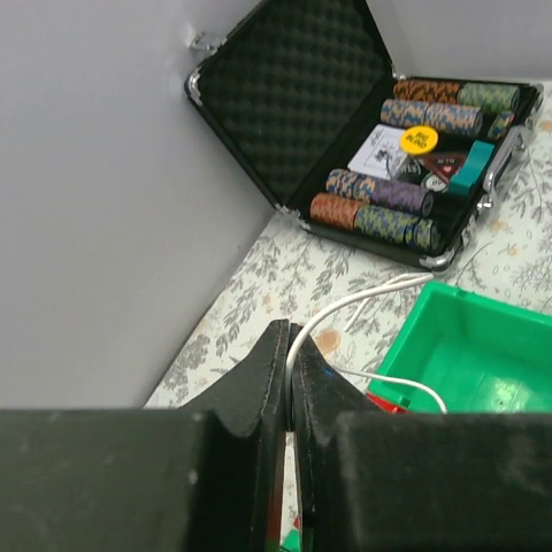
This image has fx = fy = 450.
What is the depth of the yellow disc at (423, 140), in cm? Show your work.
Physical size ≈ 4.8 cm
Edge pixels: (400, 140), (437, 140)
Size in pixels = 437 − 400 = 37 px
Depth = focal length × physical size ÷ size in pixels = 450 × 4.8 ÷ 37 = 58.4 cm
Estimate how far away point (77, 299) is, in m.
0.453
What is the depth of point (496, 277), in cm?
48.2
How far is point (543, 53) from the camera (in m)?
0.632
